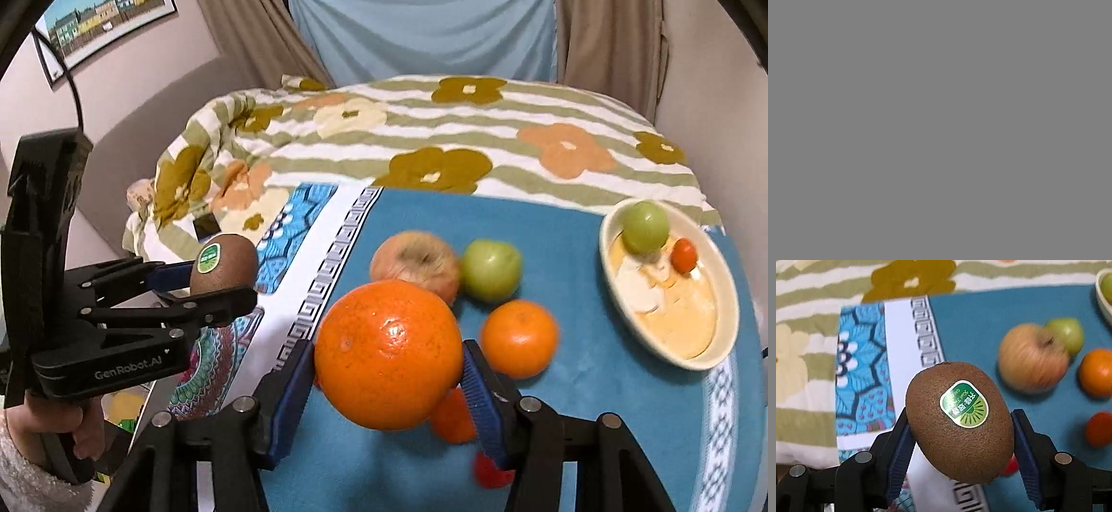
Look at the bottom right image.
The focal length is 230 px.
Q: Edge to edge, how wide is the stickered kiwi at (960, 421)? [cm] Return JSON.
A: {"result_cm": 4.4}
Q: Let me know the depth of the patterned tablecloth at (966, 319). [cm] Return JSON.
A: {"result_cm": 30.4}
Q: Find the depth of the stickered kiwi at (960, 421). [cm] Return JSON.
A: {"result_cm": 9.3}
